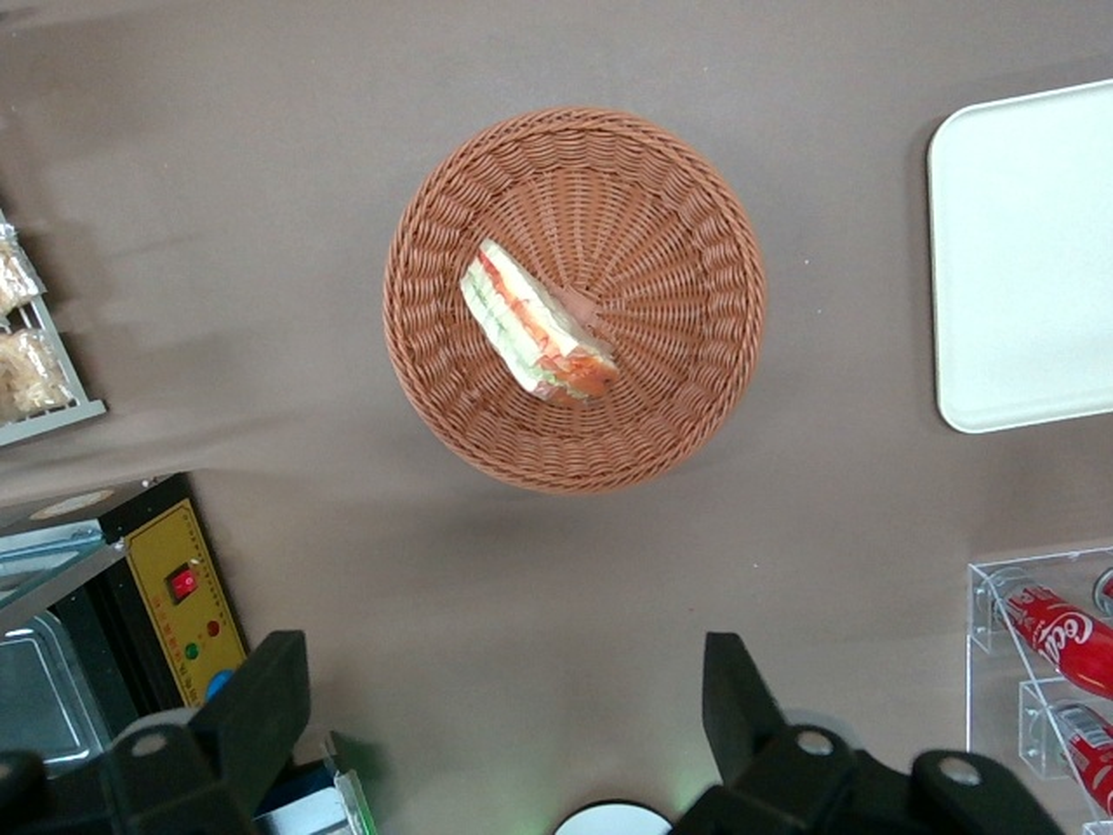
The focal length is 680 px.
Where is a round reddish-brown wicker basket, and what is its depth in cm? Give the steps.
Position in the image: (597, 199)
Edges: (574, 110), (574, 491)
Span in the image = 491 − 110 = 381 px
Actual span ≈ 28.8 cm
Depth = focal length × actual span ÷ span in the image = 680 × 28.8 ÷ 381 = 51.4 cm
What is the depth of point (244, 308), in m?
0.578
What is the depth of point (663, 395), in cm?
57.2
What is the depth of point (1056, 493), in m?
0.603
